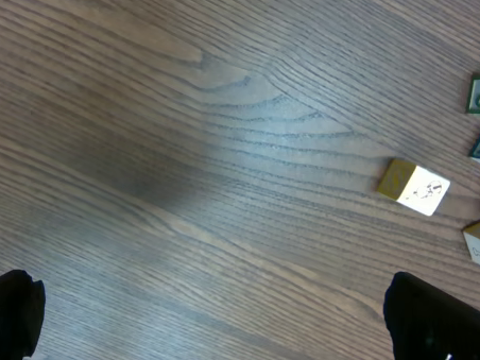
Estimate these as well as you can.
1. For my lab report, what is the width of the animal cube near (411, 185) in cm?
2.9
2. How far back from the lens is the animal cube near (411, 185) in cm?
25.1
